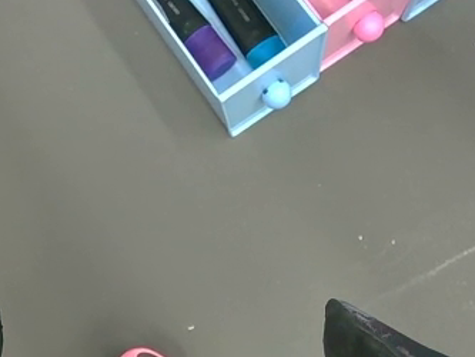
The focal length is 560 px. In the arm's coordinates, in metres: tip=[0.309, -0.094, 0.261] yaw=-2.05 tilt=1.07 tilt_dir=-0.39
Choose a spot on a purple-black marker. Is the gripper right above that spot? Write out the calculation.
Purple-black marker: at (213, 56)
Spot straight below the gripper: (222, 337)
Offset right in the image ≈ 0.000 m
Offset up in the image ≈ 0.193 m
Image right, in the arm's axes = (cos(yaw), sin(yaw)) = (cos(-2.05), sin(-2.05)) = (-0.461, -0.887)
Image up, in the arm's axes = (-sin(yaw), cos(yaw)) = (0.887, -0.461)
Move = offset right × image right + offset up × image up = 0.000 × (-0.461, -0.887) + 0.193 × (0.887, -0.461) = (0.171, -0.089) m
Target = tip + move = (0.309, -0.094) + (0.171, -0.089) = (0.480, -0.183) m
Length of the move = √(0.171² + (-0.089)²) = 0.193 m
Lined up (within 0.02 m)? 0.193 ≥ 0.02, so no
